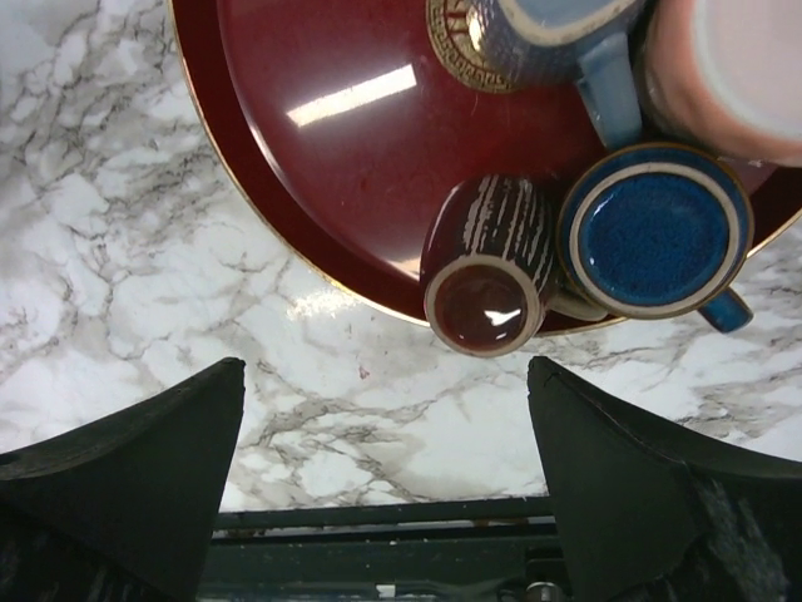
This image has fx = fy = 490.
Q: Where's the red plate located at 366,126 relative to the claw, left or right? Reply in plain English.
A: The red plate? left.
Q: With 6.7 centimetres more along my pointing direction, would I still be short of the blue mug located at 656,226? Reply YES or NO.
A: NO
Q: How much approach distance remains between the fingertips and the red plate? Reply in plain English.
A: Roughly 14.7 centimetres.
Q: State the distance between the gripper fingertips and the dark mug located at 491,276. Reply in plain English.
A: Looks like 5.3 centimetres.
Q: Tell me if the blue mug located at 656,226 is further right than the fingers. Reply YES or NO.
A: YES
